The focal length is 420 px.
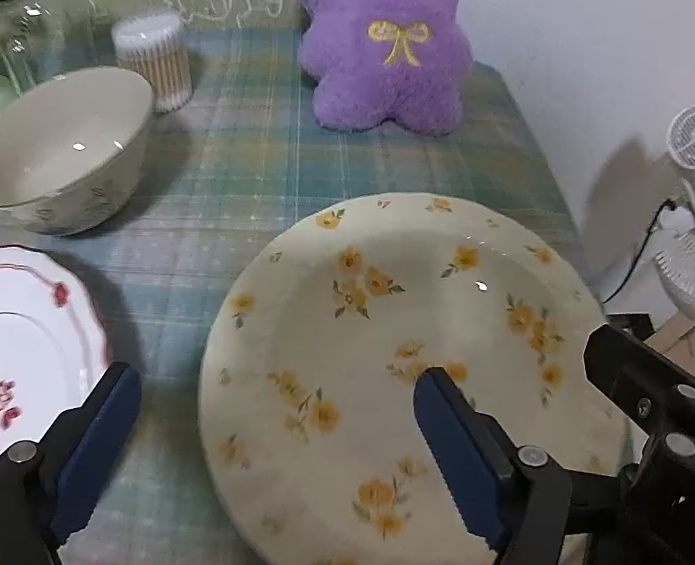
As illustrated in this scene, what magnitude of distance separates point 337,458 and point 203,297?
0.112 m

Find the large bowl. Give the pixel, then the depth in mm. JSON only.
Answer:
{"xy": [63, 154], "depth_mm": 220}

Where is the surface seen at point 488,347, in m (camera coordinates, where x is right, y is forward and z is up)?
(0.077, 0.213, -0.035)

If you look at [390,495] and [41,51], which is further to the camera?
[41,51]

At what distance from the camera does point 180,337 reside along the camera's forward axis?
0.669ft

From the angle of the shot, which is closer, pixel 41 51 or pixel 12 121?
pixel 12 121

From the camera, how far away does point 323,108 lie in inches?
11.40

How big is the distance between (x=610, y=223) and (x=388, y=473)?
0.728m

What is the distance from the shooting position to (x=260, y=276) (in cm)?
19.2

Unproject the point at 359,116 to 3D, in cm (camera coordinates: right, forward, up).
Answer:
(1.2, 28.9, 12.1)

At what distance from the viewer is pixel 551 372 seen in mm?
200

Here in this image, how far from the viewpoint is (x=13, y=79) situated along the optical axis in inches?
9.19

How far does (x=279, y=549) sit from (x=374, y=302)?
130 millimetres

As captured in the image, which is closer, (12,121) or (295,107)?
(12,121)

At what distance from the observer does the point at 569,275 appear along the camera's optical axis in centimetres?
21.4

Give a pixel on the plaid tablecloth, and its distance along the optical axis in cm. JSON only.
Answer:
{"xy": [245, 164], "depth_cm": 27.4}

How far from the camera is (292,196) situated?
0.263 metres

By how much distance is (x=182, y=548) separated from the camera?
149 mm

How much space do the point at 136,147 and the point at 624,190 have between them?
736 mm

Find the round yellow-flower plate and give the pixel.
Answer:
[407,380]
